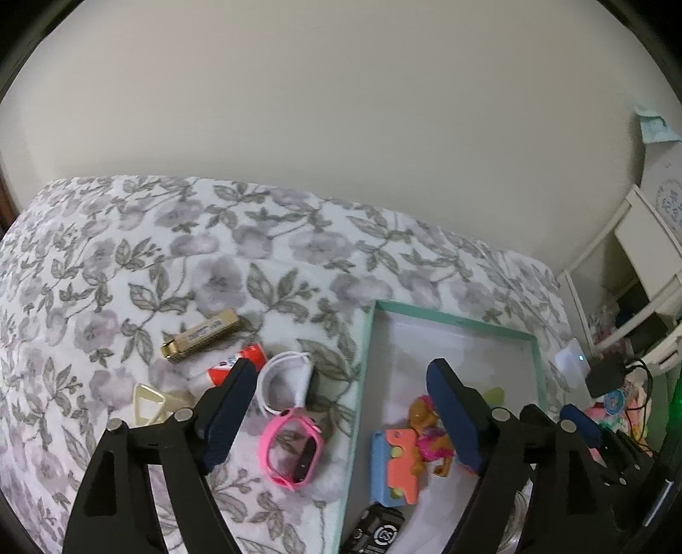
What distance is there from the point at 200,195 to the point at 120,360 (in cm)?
25.6

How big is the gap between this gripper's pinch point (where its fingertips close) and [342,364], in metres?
0.11

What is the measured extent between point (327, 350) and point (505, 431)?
0.19 metres

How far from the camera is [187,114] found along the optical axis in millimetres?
288

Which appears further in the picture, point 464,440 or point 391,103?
point 391,103

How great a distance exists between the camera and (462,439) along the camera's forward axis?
76 mm

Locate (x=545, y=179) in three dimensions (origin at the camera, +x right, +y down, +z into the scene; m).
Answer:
(0.337, -0.187, 0.301)

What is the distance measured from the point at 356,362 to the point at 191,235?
0.822 feet

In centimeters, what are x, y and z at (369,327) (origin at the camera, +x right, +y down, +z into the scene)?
(2.6, 3.0, 23.0)

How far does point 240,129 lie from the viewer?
12.41 inches

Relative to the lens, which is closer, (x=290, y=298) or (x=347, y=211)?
(x=290, y=298)

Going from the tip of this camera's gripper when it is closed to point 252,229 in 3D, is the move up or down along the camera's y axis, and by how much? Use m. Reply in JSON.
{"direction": "up", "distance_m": 0.114}

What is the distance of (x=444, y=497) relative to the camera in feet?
0.57

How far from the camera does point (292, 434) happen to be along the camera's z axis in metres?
0.20

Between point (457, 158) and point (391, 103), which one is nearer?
point (391, 103)

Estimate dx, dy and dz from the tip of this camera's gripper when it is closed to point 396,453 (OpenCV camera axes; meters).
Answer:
(0.046, 0.096, 0.051)

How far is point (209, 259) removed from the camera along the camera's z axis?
265 millimetres

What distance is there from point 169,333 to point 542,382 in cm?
41.7

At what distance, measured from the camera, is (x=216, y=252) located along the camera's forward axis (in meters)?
0.28

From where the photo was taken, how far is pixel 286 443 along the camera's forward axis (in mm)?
190

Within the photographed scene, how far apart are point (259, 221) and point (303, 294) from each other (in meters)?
0.12

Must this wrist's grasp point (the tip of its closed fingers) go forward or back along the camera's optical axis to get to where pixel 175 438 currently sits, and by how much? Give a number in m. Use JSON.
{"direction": "back", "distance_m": 0.072}

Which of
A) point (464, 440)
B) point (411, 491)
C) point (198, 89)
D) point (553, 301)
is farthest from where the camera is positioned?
point (553, 301)

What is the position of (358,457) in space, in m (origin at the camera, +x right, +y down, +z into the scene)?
(0.015, 0.138, 0.189)

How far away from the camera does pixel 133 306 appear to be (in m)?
0.22

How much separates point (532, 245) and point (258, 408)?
526mm

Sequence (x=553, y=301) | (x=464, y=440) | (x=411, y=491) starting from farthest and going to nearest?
(x=553, y=301)
(x=411, y=491)
(x=464, y=440)
